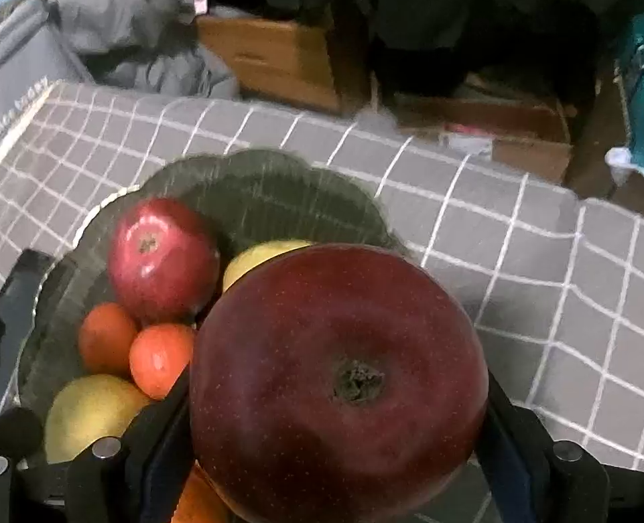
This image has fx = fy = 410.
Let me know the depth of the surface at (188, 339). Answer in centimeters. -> Roughly 21 centimeters.
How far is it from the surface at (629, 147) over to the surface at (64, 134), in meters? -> Roughly 0.58 meters.
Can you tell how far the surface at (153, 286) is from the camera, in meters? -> Roughly 0.21 meters.
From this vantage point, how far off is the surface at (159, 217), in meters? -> Roughly 0.21 meters.
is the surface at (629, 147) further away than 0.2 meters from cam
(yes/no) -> Yes.
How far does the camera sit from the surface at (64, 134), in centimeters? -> Roughly 37 centimeters.
